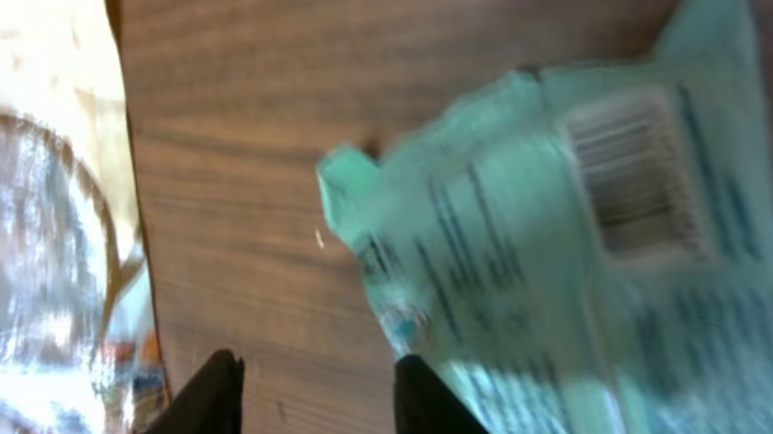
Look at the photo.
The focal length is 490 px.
Input: Would you say the green packet is left or right of the gripper? Tell me briefly.
Output: right
Input: What translation of the gripper, in its own frame, lands the fingertips on the barcode? Answer in a sentence.
Output: 4.9 cm right, 4.6 cm up and 0.6 cm forward to get there.
Input: Which side would I find the brown PanTree snack pouch at (6, 318) on relative to my fingers, left or right? Tell me briefly.
Output: The brown PanTree snack pouch at (6, 318)? left.
Input: Estimate how much forward motion is left before the fingertips draw even with the brown PanTree snack pouch at (6, 318). Tell me briefly.
Output: About 7.2 cm, forward only.
Input: Find the gripper-frame vertical offset from the pointing axis to the green packet. Tell me briefly.
Output: A correction of 2.9 cm up.
